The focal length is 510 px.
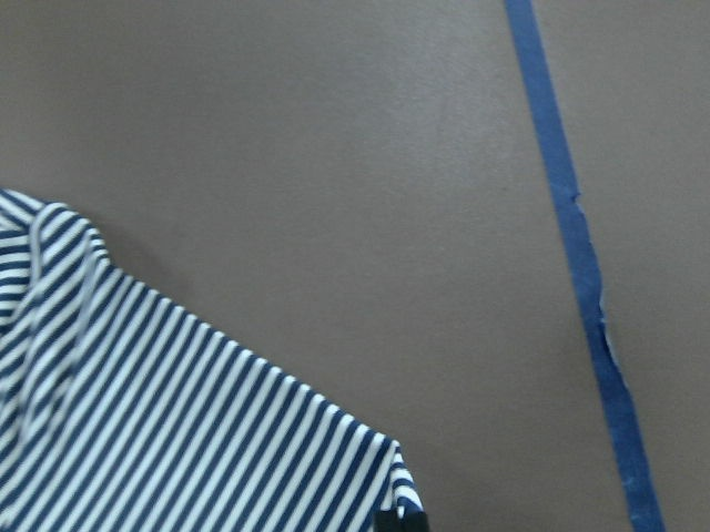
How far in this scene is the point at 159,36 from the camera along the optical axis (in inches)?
8.46

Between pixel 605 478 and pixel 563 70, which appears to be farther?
pixel 563 70

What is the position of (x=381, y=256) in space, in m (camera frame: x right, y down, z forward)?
(0.009, -0.003, 0.189)

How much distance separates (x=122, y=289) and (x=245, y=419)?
2.67 inches

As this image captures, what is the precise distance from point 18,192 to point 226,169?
88 mm

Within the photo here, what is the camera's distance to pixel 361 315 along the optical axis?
0.186m

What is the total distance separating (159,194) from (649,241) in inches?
7.22

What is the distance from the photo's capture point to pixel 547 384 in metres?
0.175

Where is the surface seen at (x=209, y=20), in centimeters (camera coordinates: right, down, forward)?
(-6.1, -10.2, 21.3)

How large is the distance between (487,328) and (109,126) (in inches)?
6.70

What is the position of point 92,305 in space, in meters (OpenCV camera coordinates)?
(-0.098, 0.015, 0.191)

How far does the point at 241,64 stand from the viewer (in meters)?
0.208

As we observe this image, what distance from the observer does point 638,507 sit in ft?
0.545

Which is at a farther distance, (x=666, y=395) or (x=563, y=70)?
(x=563, y=70)

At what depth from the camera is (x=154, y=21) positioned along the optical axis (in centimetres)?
21.6

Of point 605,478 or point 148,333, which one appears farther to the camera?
point 148,333

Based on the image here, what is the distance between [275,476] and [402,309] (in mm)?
72

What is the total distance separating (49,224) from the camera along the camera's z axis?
7.75 inches

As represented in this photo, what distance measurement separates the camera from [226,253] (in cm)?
19.6

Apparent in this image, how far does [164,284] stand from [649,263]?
17.7 centimetres

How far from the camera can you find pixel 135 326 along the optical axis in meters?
0.191
